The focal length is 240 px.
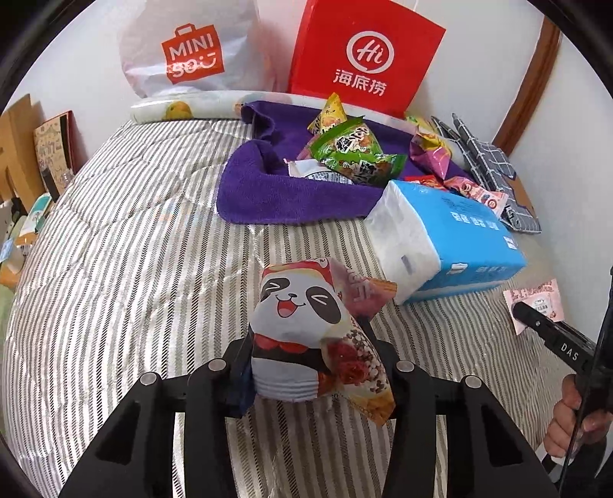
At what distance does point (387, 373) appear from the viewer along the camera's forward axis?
72mm

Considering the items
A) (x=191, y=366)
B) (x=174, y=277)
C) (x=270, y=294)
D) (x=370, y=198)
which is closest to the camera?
(x=270, y=294)

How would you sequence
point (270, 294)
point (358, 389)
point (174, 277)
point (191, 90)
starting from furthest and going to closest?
point (191, 90) → point (174, 277) → point (270, 294) → point (358, 389)

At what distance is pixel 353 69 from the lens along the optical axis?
0.977 feet

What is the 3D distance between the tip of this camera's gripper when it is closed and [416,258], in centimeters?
8.2

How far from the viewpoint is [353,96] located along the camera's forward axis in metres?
0.342

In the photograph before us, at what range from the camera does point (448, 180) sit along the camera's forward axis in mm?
313

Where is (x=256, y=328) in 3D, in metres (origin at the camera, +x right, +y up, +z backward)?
(-0.020, -0.024, -0.081)

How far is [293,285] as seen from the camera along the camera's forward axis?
90mm

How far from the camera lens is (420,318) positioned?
16.6 cm

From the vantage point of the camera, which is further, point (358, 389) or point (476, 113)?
point (476, 113)

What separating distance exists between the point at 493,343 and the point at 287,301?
21.2cm

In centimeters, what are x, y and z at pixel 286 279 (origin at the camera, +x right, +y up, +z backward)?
(-1.0, -0.7, -9.4)

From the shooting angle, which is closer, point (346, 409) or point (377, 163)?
point (346, 409)

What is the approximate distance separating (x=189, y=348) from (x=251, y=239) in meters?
0.092

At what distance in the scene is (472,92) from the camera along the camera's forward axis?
0.415 metres

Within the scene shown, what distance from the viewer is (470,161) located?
388 millimetres

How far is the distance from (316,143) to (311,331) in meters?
0.175

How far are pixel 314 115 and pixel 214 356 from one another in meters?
0.333

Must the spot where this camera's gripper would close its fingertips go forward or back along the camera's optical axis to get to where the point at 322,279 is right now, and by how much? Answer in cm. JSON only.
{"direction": "back", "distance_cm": 3.4}

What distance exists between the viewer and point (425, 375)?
0.067m

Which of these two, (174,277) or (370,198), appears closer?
(174,277)

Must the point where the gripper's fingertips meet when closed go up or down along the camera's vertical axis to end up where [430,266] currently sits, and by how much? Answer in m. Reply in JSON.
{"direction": "up", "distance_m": 0.031}

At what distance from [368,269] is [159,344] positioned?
15.8 centimetres

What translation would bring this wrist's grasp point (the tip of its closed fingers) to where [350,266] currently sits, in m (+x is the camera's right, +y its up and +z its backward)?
(0.031, 0.030, -0.051)

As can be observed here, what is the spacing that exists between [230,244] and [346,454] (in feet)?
0.527

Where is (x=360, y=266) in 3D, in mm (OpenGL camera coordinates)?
(39, -4, -184)
